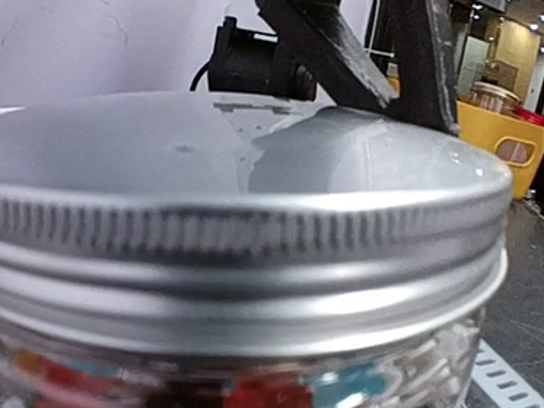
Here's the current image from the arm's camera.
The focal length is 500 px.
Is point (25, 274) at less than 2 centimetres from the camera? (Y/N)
N
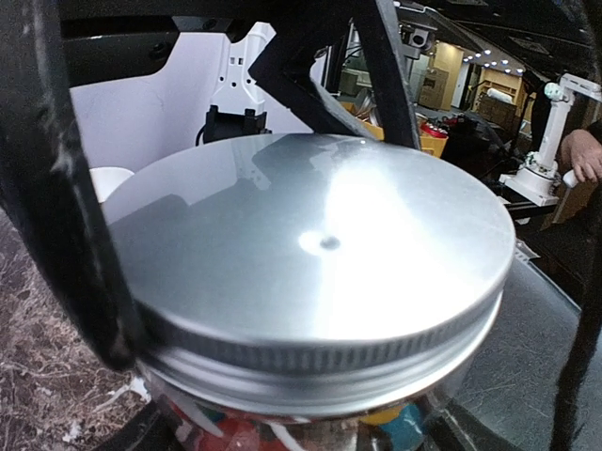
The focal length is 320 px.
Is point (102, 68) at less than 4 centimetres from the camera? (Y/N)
N
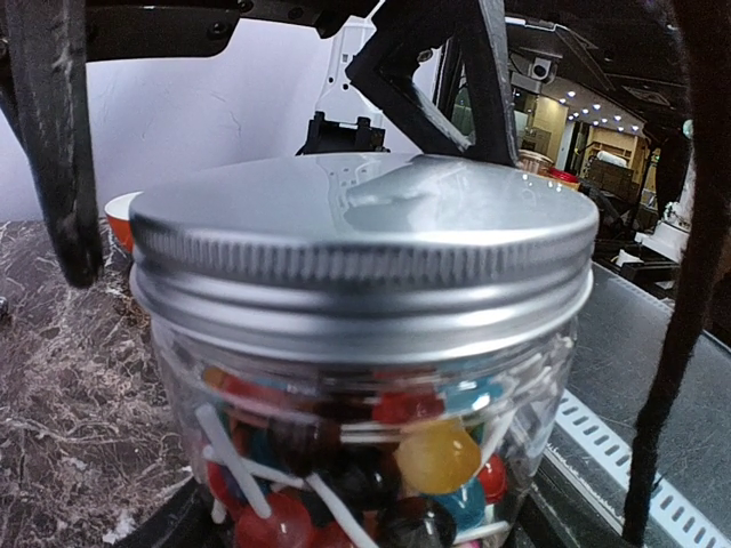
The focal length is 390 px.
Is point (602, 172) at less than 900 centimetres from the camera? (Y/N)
Y
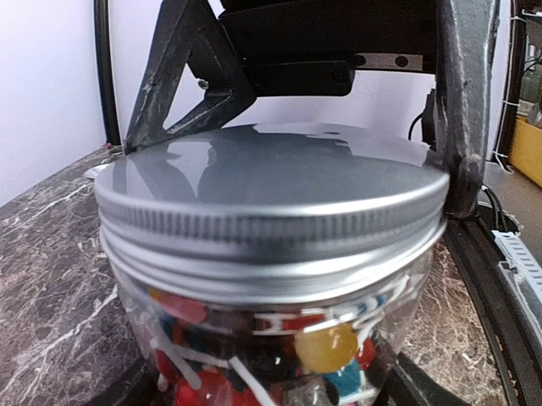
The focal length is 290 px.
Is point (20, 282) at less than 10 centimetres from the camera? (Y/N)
N
